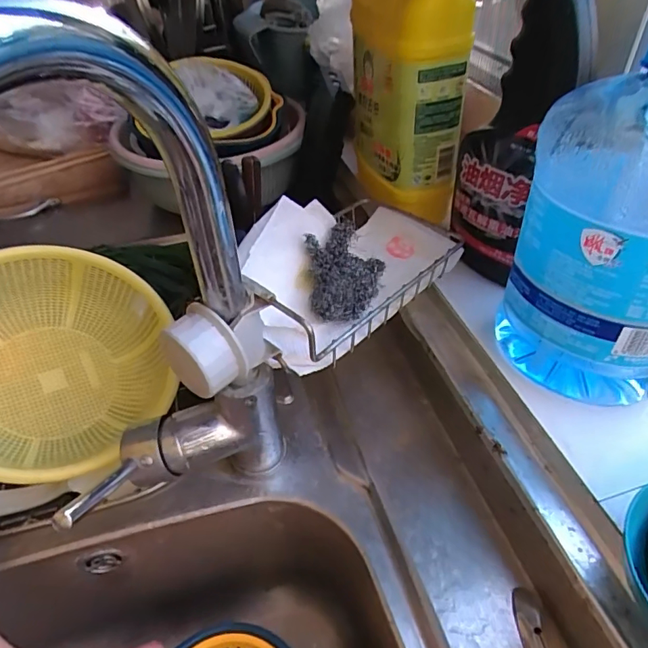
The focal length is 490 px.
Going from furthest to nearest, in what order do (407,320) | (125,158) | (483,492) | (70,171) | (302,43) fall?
(70,171) → (302,43) → (125,158) → (407,320) → (483,492)

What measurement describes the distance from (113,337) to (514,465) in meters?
0.41

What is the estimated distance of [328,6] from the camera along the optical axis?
54.7 centimetres

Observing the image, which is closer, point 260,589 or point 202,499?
point 202,499

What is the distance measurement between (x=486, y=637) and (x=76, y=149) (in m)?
0.80

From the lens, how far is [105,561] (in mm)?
367

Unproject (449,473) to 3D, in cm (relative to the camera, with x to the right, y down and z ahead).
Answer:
(9.8, 11.6, 37.9)

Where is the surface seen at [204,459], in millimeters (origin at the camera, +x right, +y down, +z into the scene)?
(-83, 94, 337)

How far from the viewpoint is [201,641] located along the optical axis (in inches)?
14.86

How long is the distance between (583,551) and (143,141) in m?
0.59

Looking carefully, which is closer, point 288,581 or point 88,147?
point 288,581

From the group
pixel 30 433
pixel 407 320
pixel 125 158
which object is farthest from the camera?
pixel 125 158

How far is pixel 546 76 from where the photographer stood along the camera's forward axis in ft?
1.01

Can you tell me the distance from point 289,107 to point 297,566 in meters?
0.54

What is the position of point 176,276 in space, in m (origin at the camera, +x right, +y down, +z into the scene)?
(-0.174, -0.057, 0.577)

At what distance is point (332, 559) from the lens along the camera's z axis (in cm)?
40.7

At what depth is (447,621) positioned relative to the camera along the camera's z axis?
291 mm

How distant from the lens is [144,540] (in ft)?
1.20

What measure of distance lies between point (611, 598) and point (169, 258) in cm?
52.6

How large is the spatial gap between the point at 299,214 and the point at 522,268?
17.4 centimetres

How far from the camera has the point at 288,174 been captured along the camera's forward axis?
583mm

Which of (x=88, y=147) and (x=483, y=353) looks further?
(x=88, y=147)

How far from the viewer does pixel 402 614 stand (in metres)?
0.30
